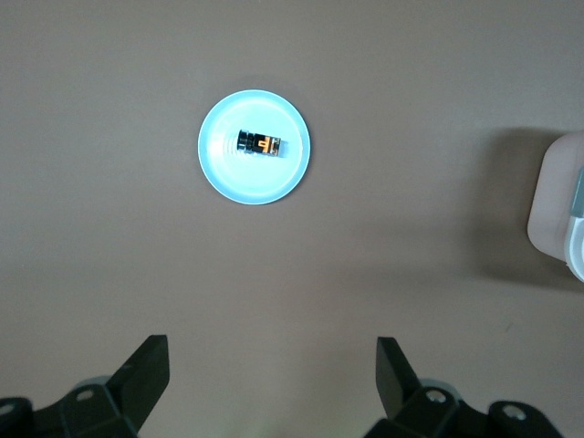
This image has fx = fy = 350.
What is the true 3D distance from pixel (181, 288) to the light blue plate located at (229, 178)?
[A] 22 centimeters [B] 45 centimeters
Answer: [A] 22 centimeters
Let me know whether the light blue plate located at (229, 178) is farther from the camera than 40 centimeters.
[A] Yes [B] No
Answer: [A] Yes
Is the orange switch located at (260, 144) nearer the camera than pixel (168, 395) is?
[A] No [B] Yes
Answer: [B] Yes
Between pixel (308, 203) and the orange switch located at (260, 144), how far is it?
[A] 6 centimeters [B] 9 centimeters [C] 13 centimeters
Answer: [C] 13 centimeters
